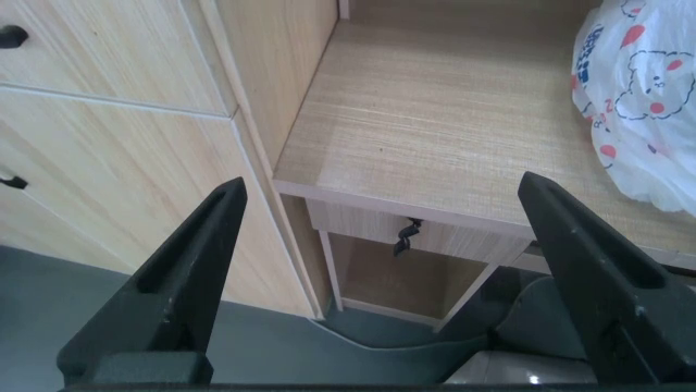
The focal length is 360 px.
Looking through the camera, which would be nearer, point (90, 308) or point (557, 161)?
point (557, 161)

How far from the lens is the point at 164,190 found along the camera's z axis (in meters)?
0.464

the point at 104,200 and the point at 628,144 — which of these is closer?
the point at 628,144

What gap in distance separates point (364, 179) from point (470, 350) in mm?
784

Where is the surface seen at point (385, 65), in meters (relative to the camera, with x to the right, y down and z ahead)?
(0.057, -0.200, 0.517)

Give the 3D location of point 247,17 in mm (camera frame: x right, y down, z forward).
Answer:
(-82, -153, 292)

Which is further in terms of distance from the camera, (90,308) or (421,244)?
(90,308)

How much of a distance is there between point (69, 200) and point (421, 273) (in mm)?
789

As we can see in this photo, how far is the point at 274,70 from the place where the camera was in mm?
369

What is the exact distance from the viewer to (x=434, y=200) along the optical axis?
398 millimetres

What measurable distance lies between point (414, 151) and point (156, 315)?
388 mm

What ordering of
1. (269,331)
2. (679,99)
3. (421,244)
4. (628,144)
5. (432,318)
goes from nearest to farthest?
(679,99)
(628,144)
(421,244)
(432,318)
(269,331)

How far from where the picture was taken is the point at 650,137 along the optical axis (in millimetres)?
343

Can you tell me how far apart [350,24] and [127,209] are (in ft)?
1.499

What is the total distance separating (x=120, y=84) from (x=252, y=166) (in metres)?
0.137

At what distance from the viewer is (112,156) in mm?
416

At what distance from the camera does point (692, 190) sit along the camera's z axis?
343mm

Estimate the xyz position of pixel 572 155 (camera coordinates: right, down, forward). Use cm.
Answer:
(27.5, -5.8, 42.9)

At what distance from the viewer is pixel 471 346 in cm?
98.6

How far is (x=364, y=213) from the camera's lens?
45.8cm

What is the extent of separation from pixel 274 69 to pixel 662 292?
0.361 meters

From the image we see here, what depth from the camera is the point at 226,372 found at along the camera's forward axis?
3.176ft

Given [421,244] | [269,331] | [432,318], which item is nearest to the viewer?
[421,244]
